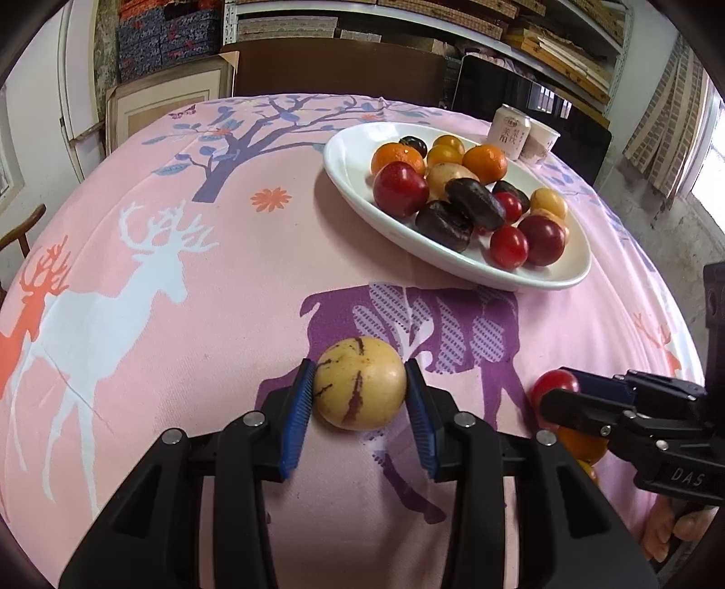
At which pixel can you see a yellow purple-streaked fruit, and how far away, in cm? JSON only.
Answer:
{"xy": [359, 383], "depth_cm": 9.9}

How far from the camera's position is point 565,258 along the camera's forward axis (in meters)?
0.20

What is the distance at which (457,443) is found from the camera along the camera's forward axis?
71mm

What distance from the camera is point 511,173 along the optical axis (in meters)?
0.28

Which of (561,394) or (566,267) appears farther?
(566,267)

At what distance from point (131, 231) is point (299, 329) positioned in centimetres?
16.4

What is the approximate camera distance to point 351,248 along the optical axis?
0.18 m

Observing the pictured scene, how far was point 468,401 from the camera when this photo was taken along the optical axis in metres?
0.13

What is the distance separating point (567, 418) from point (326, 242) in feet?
0.59

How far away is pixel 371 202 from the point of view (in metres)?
0.21

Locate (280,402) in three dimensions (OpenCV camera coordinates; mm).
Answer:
(-27, 36, 91)

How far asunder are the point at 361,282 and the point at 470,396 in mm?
91

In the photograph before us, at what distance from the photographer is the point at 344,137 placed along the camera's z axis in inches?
8.92

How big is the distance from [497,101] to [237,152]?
8.946 ft

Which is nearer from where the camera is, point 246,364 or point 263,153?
point 246,364

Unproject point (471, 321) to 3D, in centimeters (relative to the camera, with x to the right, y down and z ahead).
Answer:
(6.9, 1.4, 16.0)

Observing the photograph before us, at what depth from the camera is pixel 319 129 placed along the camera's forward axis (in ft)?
1.04

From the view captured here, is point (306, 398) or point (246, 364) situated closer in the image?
point (306, 398)
